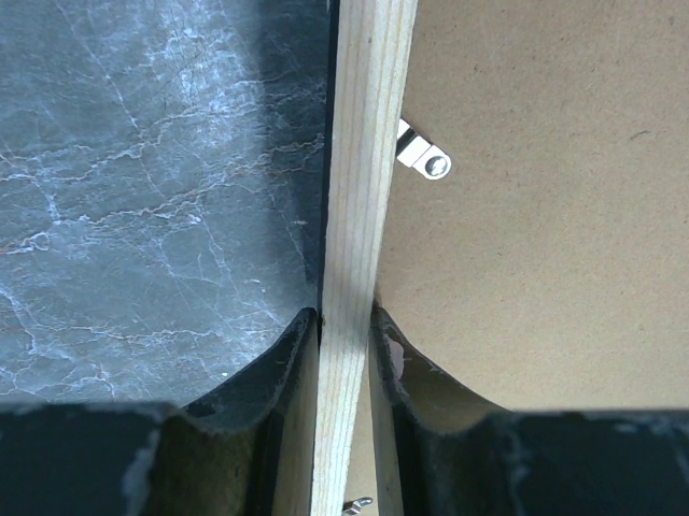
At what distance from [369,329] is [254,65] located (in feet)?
0.247

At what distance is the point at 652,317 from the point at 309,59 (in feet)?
0.518

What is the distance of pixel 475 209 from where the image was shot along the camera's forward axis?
5.34 inches

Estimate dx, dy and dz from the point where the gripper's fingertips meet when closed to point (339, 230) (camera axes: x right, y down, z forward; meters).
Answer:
(-0.001, -0.026, -0.028)

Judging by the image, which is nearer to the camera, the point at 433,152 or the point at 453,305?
the point at 433,152

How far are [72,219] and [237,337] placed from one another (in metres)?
0.065

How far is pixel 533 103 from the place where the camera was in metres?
0.117

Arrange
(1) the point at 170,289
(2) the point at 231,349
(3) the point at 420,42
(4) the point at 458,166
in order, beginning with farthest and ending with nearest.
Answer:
(2) the point at 231,349 > (1) the point at 170,289 > (4) the point at 458,166 > (3) the point at 420,42

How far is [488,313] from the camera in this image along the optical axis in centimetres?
16.5

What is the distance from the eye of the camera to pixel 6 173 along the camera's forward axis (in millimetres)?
120

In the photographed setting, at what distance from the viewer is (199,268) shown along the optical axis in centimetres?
14.5

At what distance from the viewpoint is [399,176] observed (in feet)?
0.415

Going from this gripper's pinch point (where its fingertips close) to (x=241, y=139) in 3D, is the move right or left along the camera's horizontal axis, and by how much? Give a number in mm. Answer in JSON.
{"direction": "left", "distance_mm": 26}

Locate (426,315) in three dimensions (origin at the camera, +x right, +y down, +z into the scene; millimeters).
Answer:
(29, 20, 163)

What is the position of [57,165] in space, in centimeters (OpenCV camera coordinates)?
(-7.4, -2.4, 12.0)

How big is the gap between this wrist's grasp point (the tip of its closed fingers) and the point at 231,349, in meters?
0.048

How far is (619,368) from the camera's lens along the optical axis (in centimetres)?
19.3

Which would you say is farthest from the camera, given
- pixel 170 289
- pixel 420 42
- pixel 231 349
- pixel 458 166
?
pixel 231 349

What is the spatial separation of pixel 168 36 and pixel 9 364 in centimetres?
13.5

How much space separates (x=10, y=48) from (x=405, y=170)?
0.096m

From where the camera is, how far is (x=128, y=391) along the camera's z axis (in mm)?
180

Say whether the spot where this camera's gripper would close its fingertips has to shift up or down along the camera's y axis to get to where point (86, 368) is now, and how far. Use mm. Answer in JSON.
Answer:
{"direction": "down", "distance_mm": 21}

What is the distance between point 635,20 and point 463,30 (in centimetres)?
4.1

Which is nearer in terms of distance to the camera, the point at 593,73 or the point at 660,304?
the point at 593,73

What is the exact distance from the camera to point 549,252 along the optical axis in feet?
0.486

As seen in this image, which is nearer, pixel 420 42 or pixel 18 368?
pixel 420 42

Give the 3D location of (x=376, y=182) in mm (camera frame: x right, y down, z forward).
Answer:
(8, -18, 113)
